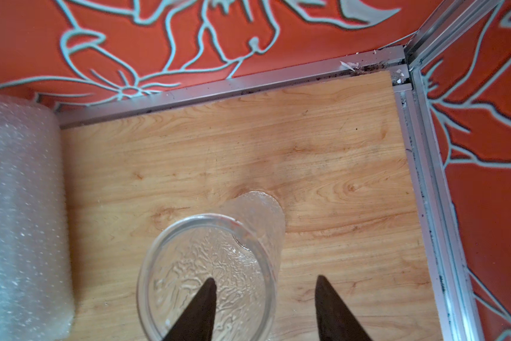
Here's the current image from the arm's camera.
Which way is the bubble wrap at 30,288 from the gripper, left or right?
left
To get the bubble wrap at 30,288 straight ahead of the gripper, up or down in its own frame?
down
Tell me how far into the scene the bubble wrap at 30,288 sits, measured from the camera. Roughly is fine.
24 cm
